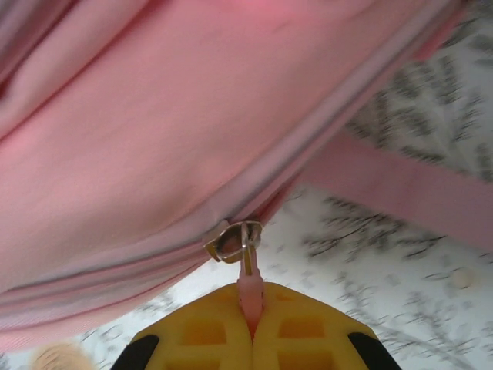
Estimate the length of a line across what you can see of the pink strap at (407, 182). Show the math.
Actual span ≈ 2.6 cm
Edges: (395, 217), (416, 161)
Apparent span = √((416 − 395)² + (217 − 161)²) = 60 px
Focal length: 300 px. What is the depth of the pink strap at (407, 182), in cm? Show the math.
Distance from the camera = focal length × actual span / apparent span = 300 × 2.6 / 60 = 13.0 cm
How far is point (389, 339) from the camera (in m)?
0.134
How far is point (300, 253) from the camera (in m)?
0.139
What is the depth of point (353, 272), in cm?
13.5
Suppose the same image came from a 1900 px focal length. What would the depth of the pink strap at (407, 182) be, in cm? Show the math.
Distance from the camera = focal length × actual span / apparent span = 1900 × 2.6 / 60 = 82.3 cm
